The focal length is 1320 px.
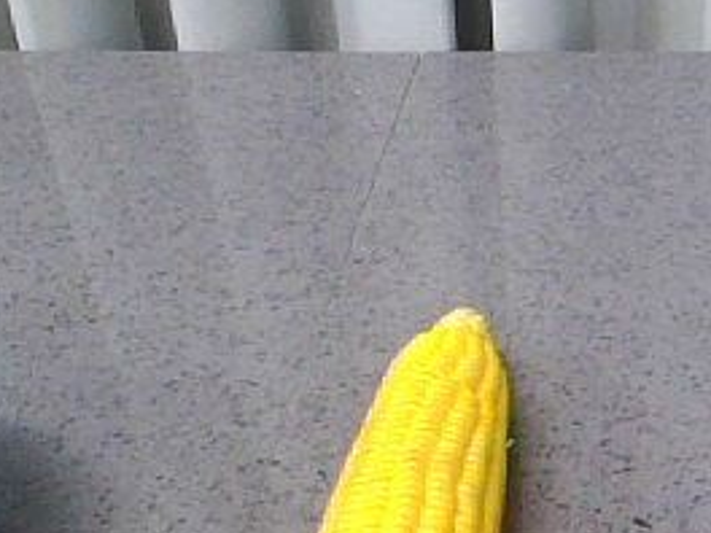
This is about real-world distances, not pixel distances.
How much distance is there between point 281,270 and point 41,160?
165 mm

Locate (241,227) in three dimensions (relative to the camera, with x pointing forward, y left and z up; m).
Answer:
(0.580, 0.048, 0.017)

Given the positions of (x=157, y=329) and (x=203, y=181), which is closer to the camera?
(x=157, y=329)

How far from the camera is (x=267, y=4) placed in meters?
0.75

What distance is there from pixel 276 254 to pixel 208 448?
0.404 ft

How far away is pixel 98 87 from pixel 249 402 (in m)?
0.29

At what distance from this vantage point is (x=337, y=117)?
0.66m

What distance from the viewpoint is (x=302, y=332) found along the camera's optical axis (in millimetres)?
509

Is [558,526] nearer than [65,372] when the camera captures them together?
Yes

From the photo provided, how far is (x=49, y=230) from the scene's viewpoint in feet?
1.95

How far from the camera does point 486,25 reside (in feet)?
2.38

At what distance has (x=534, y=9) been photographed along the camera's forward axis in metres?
0.71

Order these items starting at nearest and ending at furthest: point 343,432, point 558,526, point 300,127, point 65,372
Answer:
point 558,526 → point 343,432 → point 65,372 → point 300,127

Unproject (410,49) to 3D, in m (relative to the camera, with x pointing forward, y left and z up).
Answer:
(0.726, -0.030, 0.118)

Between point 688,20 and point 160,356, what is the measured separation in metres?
0.35

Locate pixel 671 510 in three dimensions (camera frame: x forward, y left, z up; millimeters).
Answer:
(403, -98, -76)

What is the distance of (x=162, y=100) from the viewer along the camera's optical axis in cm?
69.7

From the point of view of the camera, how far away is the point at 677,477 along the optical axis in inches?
16.32

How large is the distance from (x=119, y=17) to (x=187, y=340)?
0.31m

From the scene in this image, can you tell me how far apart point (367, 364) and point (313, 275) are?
67mm

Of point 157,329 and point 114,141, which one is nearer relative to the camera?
point 157,329

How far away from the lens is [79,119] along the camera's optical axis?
68.7 centimetres

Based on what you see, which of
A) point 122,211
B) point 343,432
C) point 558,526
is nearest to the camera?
point 558,526
